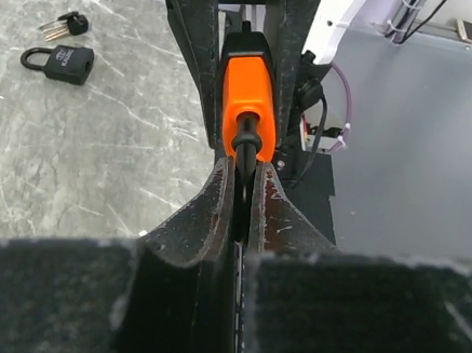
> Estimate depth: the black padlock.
Maybe 56.1 centimeters.
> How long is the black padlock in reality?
Approximately 9.4 centimeters.
